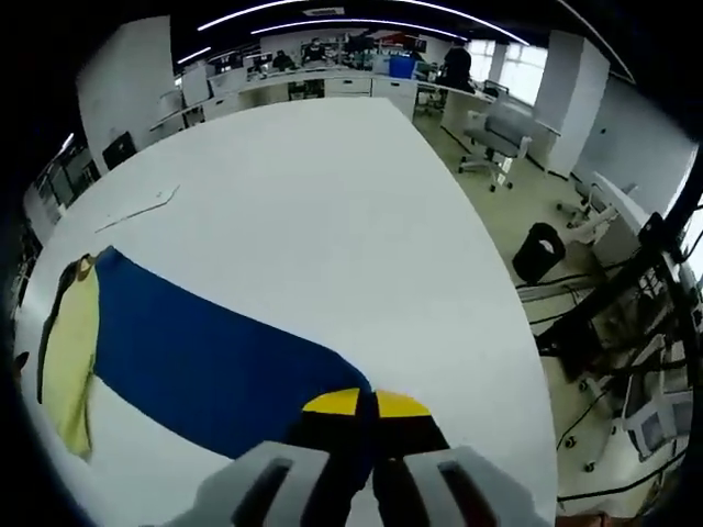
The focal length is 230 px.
Estimate the camera's range to the surface at <515, 264>. I need it in inches. Digits only. Answer: 51.1
Work out how far the surface at <308, 132> is from the camera's viewpoint. I need it in inches. Digits only. Answer: 15.5
I'd like the distance from the camera to the surface at <447, 146>. I need it in inches. Digits only. Answer: 90.2
